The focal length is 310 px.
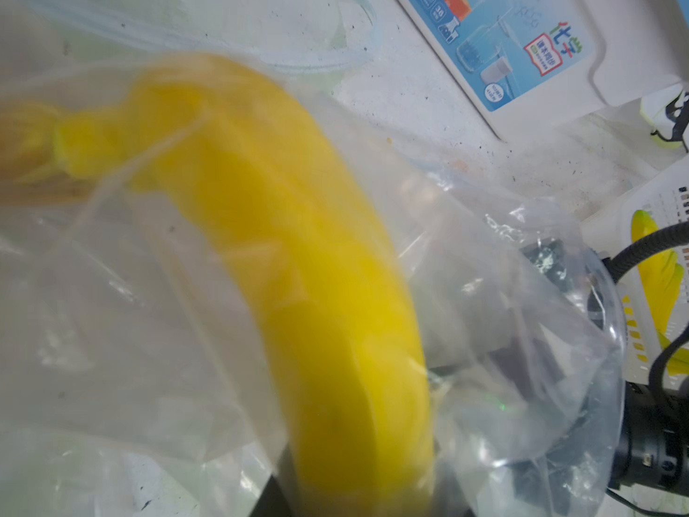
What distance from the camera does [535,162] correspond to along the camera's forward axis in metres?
0.369

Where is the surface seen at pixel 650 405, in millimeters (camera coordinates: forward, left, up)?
(185, -191, -86)

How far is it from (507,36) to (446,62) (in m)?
0.064

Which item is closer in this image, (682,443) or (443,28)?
(682,443)

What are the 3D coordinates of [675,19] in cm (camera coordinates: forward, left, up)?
(18.8, -21.2, 14.3)

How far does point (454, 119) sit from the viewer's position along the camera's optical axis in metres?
0.315

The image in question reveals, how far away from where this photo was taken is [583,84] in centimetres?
24.8

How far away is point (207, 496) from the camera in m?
0.176

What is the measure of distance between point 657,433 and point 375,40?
13.38 inches

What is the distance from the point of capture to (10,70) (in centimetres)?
17.3

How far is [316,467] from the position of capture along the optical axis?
72 mm

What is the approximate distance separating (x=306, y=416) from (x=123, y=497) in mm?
164

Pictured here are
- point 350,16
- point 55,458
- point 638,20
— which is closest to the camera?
point 55,458

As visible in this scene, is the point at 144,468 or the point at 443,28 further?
the point at 443,28

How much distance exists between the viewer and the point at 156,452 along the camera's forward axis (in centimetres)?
17.1

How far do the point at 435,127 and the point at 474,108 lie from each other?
0.066 m

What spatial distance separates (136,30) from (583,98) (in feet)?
1.106

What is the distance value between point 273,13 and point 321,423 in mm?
275

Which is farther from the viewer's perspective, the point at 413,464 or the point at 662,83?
the point at 662,83

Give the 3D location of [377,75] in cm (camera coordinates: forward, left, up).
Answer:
(27.9, -3.1, 15.3)

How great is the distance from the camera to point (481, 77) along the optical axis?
11.66 inches

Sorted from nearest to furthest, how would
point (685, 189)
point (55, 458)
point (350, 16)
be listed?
point (55, 458)
point (350, 16)
point (685, 189)

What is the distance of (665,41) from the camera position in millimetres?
199
